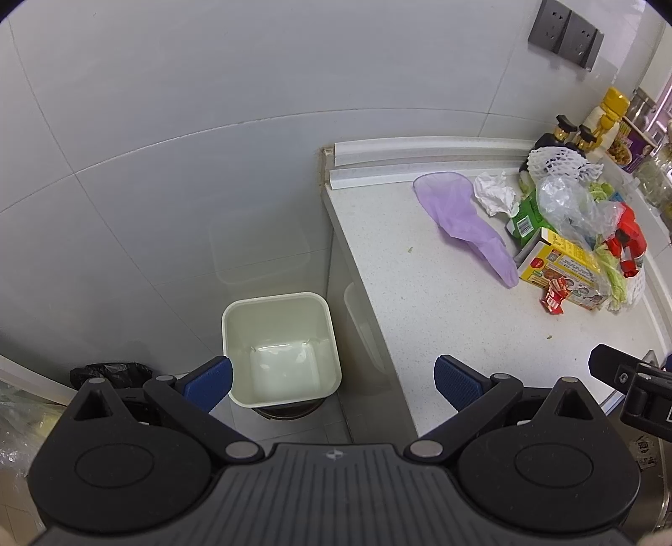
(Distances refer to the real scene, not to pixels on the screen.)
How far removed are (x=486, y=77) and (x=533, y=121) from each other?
6.30 inches

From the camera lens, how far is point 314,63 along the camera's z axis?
0.27 metres

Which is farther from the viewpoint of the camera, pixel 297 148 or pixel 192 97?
pixel 297 148

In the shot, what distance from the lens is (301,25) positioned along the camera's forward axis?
0.22 meters

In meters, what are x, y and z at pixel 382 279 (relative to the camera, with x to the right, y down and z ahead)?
(0.052, -0.006, 0.346)

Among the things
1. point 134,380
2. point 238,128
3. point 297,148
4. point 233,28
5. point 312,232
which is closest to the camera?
point 233,28

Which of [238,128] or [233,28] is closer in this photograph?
[233,28]

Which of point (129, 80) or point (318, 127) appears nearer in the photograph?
point (129, 80)

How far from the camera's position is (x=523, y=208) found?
37.6cm

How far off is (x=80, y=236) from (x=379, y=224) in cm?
44.0

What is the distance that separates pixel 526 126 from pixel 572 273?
0.916ft

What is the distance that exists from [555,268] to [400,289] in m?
0.21

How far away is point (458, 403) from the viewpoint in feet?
0.38

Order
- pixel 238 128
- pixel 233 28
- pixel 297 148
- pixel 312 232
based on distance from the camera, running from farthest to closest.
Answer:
pixel 312 232 → pixel 297 148 → pixel 238 128 → pixel 233 28

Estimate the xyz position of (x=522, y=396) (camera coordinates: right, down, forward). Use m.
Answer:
(0.060, 0.036, 0.082)

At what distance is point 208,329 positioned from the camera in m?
0.71

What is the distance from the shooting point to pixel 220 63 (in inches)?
9.26

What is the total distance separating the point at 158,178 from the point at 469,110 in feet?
1.43

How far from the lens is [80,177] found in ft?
0.89

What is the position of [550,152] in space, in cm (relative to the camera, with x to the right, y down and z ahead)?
(32.8, -20.3, 35.9)

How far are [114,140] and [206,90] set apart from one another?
0.401 feet

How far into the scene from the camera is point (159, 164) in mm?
311

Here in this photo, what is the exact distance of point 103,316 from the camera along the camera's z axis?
529 millimetres
